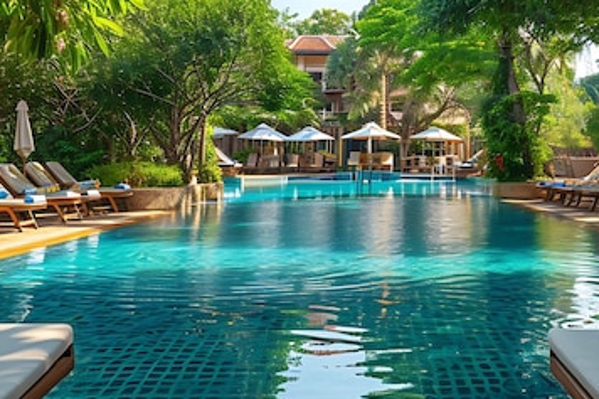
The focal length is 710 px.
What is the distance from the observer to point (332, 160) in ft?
132

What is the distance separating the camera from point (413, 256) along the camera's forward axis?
29.6ft

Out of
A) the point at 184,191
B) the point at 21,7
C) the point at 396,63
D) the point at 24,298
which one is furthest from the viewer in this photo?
the point at 396,63

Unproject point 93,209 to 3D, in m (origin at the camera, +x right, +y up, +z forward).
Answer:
(-4.53, -0.20, 16.44)

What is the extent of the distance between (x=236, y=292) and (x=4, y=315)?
1.94 meters

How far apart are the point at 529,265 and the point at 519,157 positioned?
13393 millimetres

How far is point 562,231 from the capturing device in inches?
459

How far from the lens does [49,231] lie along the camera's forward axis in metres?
11.9

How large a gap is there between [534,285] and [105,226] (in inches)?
327

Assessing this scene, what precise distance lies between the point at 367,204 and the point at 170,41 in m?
6.30

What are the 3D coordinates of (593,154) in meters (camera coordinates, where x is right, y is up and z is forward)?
(13.64, 2.09, 31.97)

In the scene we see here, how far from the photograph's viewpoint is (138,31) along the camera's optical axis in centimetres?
1759

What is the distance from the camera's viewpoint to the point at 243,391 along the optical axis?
401 centimetres

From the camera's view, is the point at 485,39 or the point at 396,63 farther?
the point at 396,63

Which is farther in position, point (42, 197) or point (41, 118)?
point (41, 118)

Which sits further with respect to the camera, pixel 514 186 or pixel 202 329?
pixel 514 186

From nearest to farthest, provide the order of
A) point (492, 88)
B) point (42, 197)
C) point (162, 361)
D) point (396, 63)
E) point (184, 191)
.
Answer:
point (162, 361), point (42, 197), point (184, 191), point (492, 88), point (396, 63)

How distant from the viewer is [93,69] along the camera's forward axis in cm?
1739

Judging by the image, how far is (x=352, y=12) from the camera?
55.7 meters

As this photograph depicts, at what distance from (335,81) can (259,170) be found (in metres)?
6.63

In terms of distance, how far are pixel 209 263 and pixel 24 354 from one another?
6.39 m

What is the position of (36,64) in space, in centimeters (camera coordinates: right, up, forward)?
(-596, 309, 1681)

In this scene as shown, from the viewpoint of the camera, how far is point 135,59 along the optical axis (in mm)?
17272
